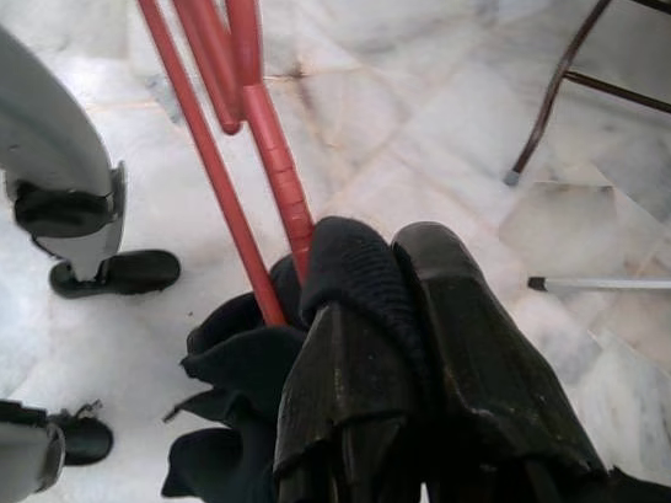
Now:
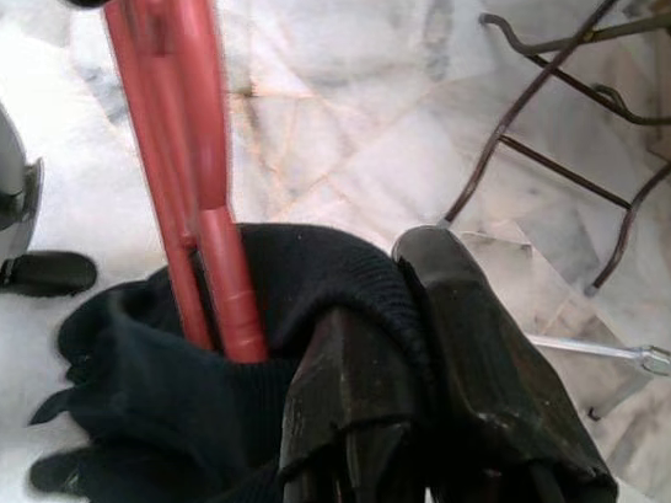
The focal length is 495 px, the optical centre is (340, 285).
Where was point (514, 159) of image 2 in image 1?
[583, 96]
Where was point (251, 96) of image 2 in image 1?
[300, 76]
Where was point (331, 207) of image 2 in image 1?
[393, 174]
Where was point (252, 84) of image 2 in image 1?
[300, 64]
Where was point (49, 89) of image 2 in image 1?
[117, 101]
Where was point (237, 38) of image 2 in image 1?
[282, 22]
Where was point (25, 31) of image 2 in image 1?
[89, 52]
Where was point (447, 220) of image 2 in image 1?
[516, 171]
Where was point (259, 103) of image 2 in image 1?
[310, 82]
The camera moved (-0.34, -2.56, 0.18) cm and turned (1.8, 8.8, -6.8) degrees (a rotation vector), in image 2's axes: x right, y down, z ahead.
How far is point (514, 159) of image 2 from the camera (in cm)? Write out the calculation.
Same point in image 1: (583, 96)
Lens distortion: small
With the camera's turn undone = (583, 96) rotated by (-1.8, -8.8, 6.8) degrees = (511, 148)
Parallax in y = 148 - 159 = -11 px
Pixels from centre = 148 - 285 = -137 px
Depth = (focal length * move down - pixels from centre * move ahead) / parallax = (495 * (-2.56) - (-137) * 0.18) / (-11) = (-1267.2 - (-24.66)) / (-11) = -1242.54 / (-11) = 113.0 cm
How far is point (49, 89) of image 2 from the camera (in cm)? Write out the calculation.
Same point in image 1: (117, 101)
Lens distortion: small
With the camera's turn undone = (117, 101) rotated by (-1.8, -8.8, 6.8) degrees = (47, 73)
Parallax in y = 73 - 89 = -16 px
Pixels from centre = 73 - 285 = -212 px
Depth = (focal length * move down - pixels from centre * move ahead) / parallax = (495 * (-2.56) - (-212) * 0.18) / (-16) = (-1267.2 - (-38.16)) / (-16) = -1229.04 / (-16) = 76.8 cm
